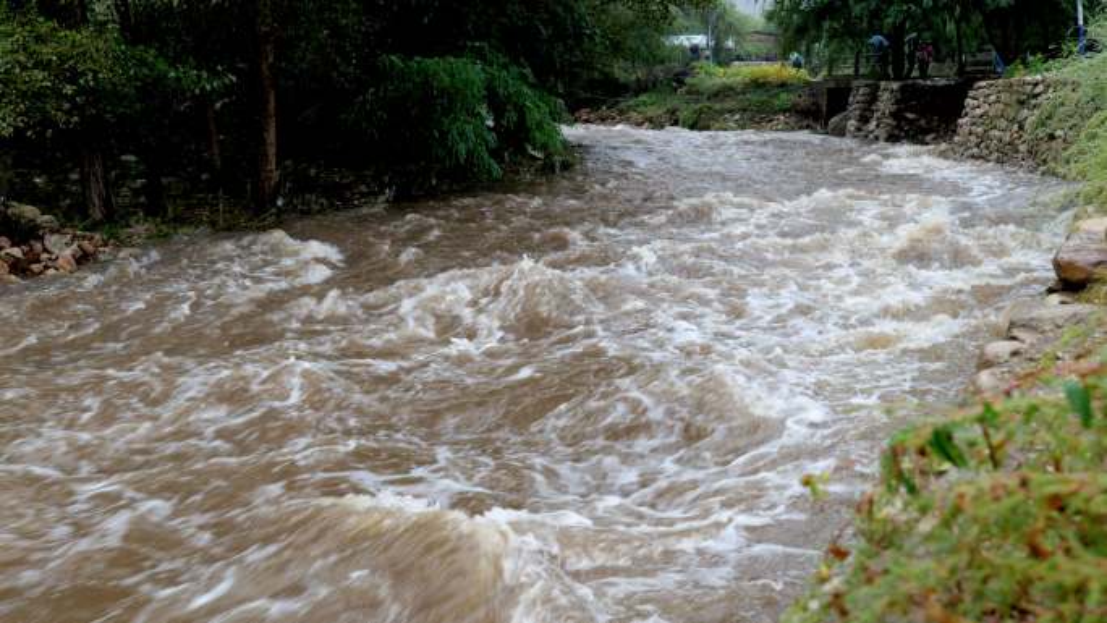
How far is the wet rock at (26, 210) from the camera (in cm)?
930.5
